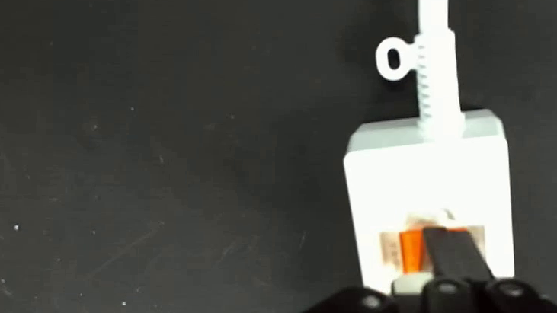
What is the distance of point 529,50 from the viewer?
18.5cm

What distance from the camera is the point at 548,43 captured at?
18.2 centimetres

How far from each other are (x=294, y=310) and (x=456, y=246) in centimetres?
11.0

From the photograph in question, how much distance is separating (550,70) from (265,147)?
107 mm

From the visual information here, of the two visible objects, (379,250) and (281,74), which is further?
(281,74)

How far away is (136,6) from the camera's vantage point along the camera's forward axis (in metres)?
0.216

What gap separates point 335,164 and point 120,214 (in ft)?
0.316

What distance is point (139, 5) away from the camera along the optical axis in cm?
21.6

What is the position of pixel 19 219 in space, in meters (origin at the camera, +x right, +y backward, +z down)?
(-0.112, -0.260, 0.028)

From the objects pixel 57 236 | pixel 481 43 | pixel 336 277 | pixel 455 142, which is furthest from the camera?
pixel 57 236

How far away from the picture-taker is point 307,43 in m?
0.204

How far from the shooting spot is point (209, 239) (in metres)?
0.239

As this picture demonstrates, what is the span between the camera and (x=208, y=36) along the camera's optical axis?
21.3cm

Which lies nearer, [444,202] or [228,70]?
[444,202]

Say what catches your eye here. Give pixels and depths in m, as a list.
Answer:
- orange switch (411, 251): 0.173 m

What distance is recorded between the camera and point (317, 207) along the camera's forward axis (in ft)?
0.729

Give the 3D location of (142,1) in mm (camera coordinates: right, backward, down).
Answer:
(-48, -215, -55)
